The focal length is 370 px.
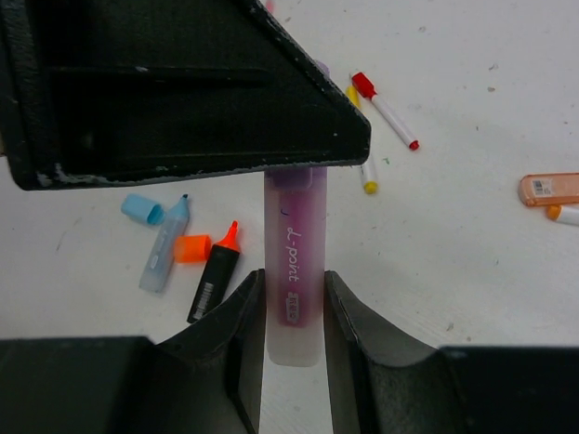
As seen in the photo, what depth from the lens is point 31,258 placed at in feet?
1.329

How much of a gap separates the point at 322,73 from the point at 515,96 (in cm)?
33.0

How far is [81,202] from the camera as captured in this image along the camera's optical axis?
419 millimetres

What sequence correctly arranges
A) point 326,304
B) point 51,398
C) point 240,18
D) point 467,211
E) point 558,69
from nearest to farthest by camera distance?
1. point 51,398
2. point 240,18
3. point 326,304
4. point 467,211
5. point 558,69

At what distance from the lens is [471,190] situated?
31.6cm

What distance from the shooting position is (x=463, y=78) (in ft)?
1.188

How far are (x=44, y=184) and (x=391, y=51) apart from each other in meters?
0.400

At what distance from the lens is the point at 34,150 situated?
2.83 inches

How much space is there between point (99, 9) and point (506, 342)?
308mm

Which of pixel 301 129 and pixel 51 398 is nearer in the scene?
pixel 51 398

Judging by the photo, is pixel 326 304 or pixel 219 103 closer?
pixel 219 103

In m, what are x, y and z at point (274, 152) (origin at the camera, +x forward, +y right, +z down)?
(0.098, -0.004, -0.017)

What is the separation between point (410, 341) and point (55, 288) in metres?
0.410

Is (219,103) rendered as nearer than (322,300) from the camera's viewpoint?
Yes

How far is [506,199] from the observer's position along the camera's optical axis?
30.6cm

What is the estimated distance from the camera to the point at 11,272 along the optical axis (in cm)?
40.4

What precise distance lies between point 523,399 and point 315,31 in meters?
0.469

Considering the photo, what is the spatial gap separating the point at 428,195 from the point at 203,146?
0.274 meters

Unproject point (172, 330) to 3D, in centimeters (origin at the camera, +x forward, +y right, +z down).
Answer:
(33.2, -10.6, 10.3)

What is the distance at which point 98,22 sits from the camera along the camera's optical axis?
3.08 inches

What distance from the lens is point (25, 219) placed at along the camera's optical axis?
430 millimetres

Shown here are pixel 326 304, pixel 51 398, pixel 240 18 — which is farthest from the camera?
pixel 326 304

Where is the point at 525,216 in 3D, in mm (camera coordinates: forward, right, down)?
(296, 196, -1)
